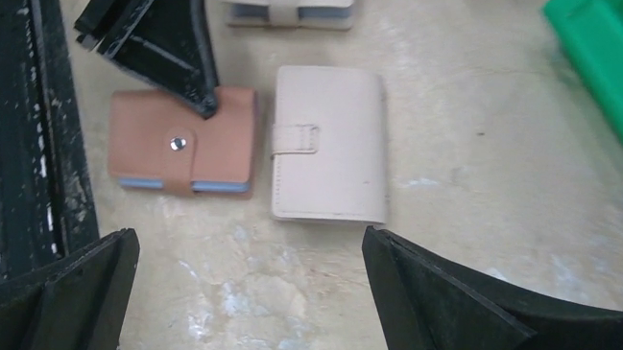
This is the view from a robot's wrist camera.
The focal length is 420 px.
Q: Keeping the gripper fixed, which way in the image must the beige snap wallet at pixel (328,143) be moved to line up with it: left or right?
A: Left.
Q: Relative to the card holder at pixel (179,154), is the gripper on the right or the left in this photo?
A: Right.
